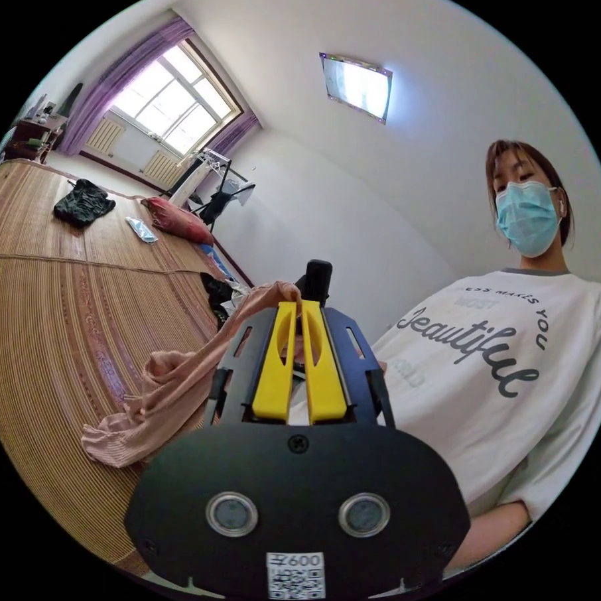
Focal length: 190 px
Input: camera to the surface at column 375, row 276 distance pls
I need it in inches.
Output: 144.5
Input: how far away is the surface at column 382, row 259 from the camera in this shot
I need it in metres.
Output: 3.605
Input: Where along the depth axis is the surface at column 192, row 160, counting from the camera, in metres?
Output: 3.278
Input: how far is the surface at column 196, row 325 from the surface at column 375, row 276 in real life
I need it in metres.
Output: 3.470
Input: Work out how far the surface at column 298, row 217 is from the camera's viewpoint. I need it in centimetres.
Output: 403.9
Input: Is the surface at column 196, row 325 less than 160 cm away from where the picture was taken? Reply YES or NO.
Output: YES.
